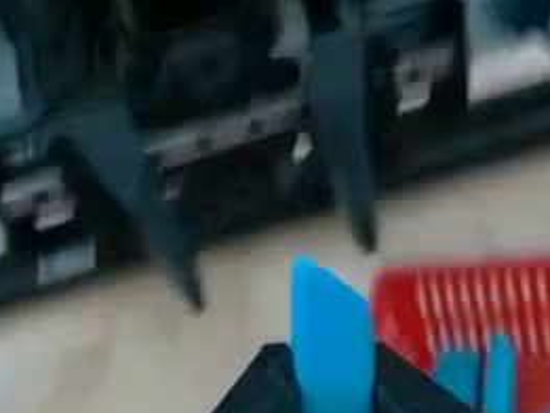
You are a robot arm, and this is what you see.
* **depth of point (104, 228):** 240 mm.
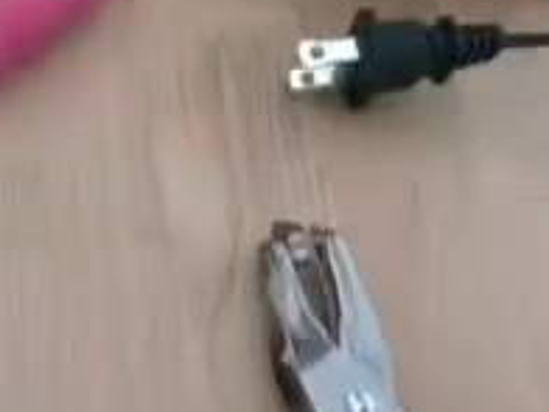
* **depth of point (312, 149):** 247 mm.
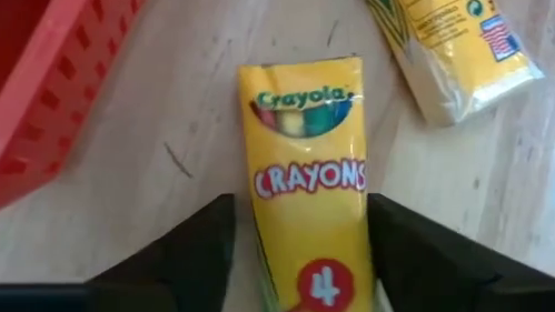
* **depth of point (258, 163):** 89 mm.
